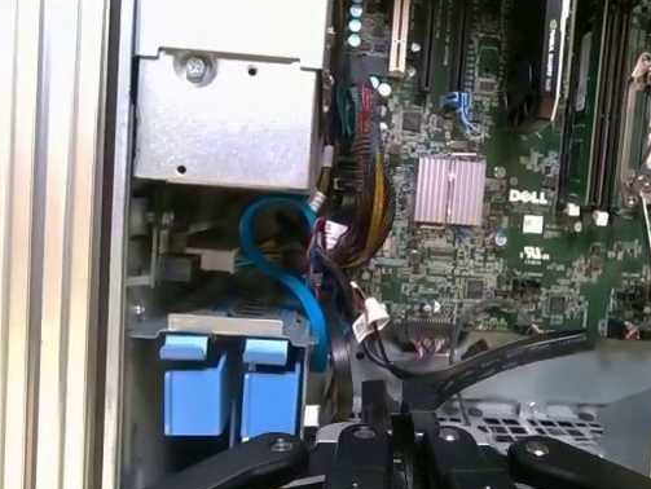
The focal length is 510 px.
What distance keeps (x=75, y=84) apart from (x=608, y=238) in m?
0.322

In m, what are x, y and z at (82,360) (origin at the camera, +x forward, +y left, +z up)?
(0.181, 0.084, -0.040)

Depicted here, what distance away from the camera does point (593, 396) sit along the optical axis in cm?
35.8

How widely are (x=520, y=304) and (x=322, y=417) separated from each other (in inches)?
6.37

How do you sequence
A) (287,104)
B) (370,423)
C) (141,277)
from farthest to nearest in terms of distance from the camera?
1. (141,277)
2. (287,104)
3. (370,423)

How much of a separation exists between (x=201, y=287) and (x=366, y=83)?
13.0 cm

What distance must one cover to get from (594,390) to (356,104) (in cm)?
27.1

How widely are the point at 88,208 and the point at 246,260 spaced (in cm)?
9.4

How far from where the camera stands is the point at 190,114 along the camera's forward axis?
18.2 cm

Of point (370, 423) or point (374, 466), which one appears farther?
point (370, 423)

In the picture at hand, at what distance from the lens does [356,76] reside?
0.839 ft

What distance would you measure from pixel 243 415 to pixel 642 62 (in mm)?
328

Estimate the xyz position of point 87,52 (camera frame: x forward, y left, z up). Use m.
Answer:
(0.170, 0.078, 0.063)

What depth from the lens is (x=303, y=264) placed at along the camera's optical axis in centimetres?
25.7

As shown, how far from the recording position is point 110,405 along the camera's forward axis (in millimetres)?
188

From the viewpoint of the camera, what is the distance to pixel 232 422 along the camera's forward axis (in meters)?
0.212

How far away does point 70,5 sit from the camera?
0.169 metres

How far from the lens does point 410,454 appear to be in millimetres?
132

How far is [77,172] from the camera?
0.579 feet

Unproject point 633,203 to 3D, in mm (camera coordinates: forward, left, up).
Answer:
(331, -207, 27)

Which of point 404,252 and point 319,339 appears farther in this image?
point 404,252

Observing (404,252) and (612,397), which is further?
(612,397)

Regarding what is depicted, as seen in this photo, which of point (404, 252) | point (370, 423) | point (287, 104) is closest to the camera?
point (370, 423)
